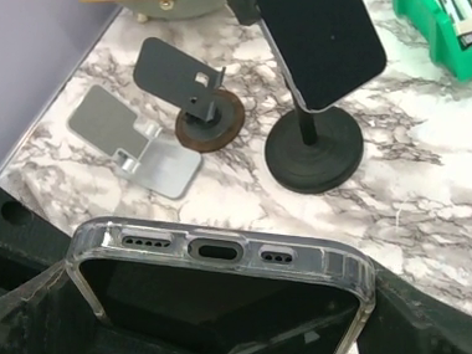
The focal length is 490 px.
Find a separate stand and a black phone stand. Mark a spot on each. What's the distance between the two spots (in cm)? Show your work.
Separate stand: pixel (210, 117), depth ~ 55.5 cm
Black phone stand: pixel (313, 150), depth ~ 53.8 cm
Difference across the image ~ 12.1 cm
Depth difference = 55.5 - 53.8 = 1.7 cm
Straight-line distance = sqrt(difference across the image**2 + depth difference**2) = sqrt(12.1**2 + 1.7**2) = 12.2 cm
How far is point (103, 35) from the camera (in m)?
0.788
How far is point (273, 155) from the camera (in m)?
0.556
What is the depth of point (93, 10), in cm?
80.2
